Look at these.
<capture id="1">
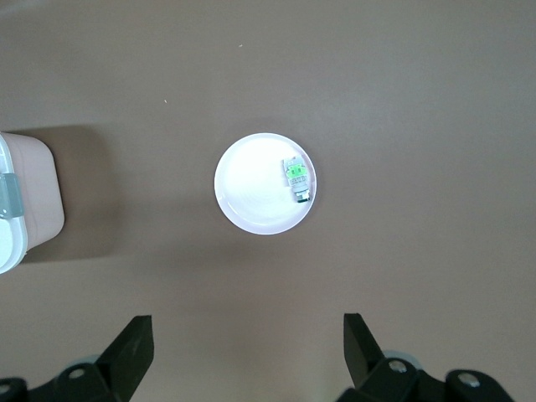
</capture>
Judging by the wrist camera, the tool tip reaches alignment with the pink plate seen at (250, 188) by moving up.
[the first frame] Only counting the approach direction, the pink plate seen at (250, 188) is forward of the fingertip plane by 44.4 cm.
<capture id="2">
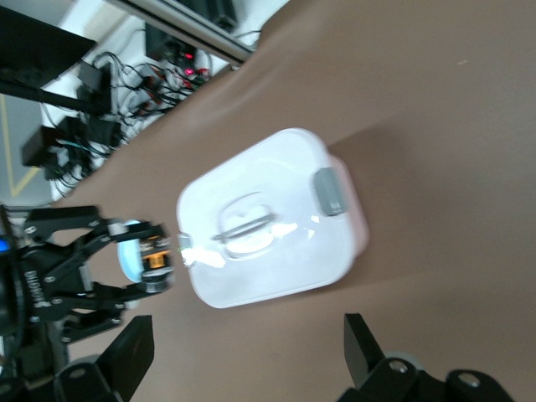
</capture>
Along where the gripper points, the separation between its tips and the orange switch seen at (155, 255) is 17.1 cm.
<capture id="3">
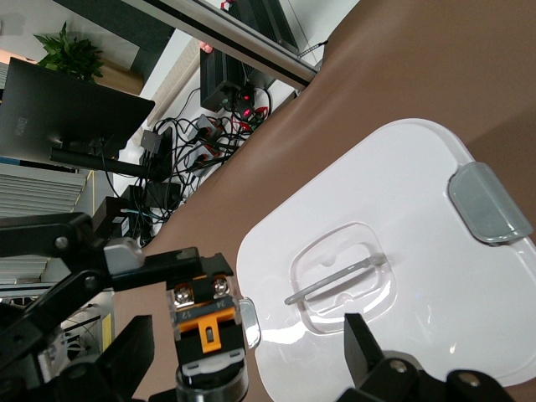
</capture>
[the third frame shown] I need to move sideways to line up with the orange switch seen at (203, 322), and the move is 1.8 cm left.
